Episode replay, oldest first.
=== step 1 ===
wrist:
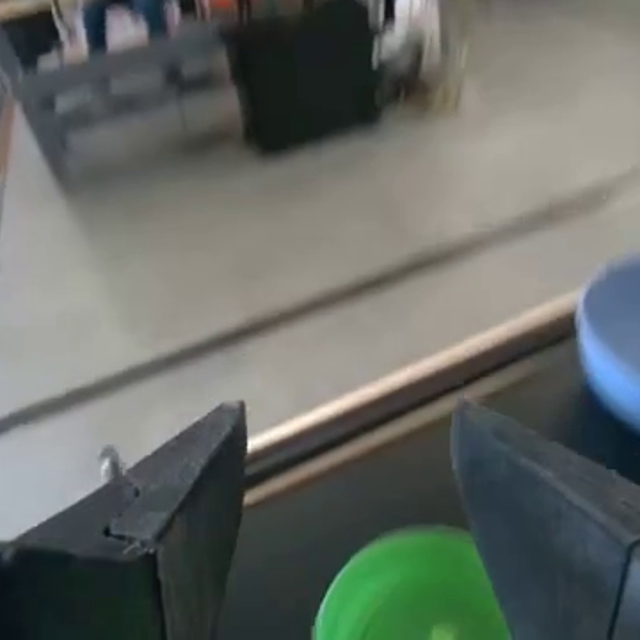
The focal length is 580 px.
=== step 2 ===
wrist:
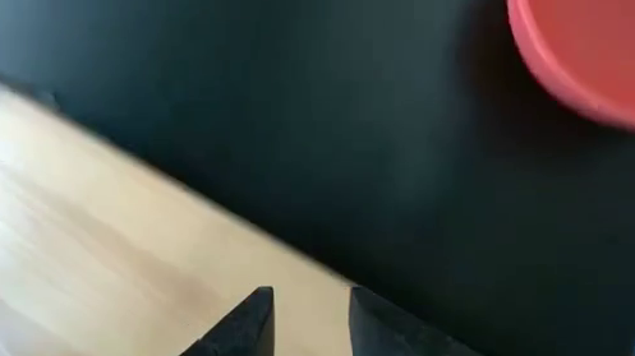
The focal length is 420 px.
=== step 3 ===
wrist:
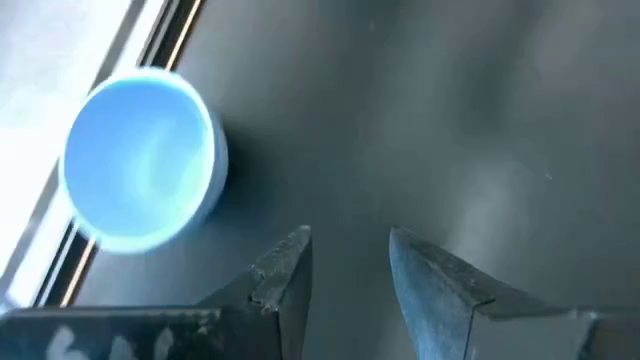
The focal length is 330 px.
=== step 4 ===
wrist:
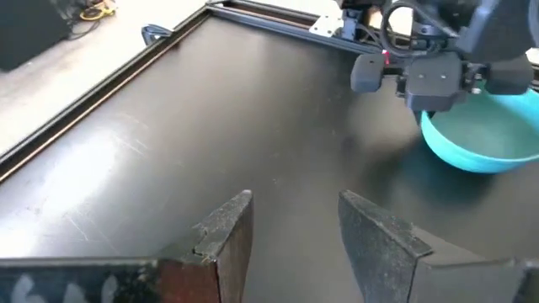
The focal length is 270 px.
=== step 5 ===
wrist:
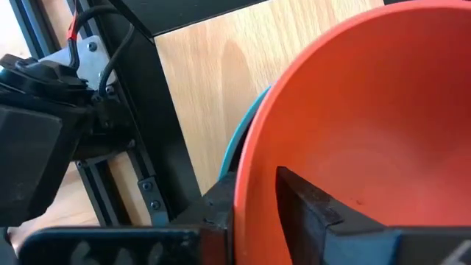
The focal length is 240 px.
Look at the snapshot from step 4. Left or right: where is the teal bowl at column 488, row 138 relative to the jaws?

right

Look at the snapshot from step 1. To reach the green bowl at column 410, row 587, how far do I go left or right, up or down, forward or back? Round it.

right 5 centimetres, down 20 centimetres, forward 16 centimetres

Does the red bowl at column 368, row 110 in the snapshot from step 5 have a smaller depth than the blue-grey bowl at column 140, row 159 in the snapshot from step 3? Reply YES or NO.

YES

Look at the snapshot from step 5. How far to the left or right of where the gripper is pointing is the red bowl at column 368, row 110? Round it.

right 6 centimetres

